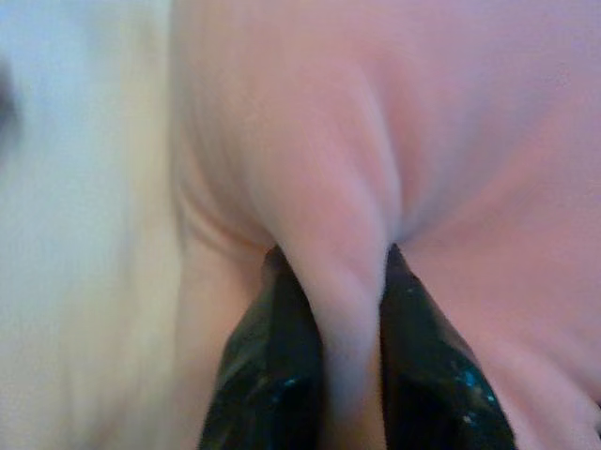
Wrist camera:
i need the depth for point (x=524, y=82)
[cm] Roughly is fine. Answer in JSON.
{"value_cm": 9}
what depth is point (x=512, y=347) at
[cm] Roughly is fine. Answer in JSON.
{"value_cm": 10}
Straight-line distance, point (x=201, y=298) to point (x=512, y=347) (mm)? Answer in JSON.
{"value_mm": 88}
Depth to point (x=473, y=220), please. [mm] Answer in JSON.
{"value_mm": 100}
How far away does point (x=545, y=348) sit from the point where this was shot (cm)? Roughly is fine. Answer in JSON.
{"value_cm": 10}
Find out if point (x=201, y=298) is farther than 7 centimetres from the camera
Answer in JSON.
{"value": true}
